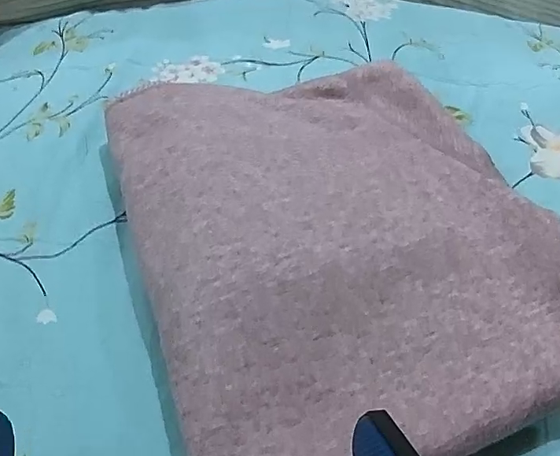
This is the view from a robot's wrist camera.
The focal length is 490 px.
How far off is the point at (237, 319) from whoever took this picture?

Depth: 0.207 meters.

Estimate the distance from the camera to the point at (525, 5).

The camera is 0.555 meters from the point at (525, 5).

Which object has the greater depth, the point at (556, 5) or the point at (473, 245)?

The point at (556, 5), it's more distant.

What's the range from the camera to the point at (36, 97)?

About 0.410 meters.

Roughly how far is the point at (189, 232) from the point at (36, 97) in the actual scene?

Roughly 0.279 meters.

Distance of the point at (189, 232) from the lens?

I'd estimate 0.240 meters.

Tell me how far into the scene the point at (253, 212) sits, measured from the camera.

About 0.249 meters from the camera.

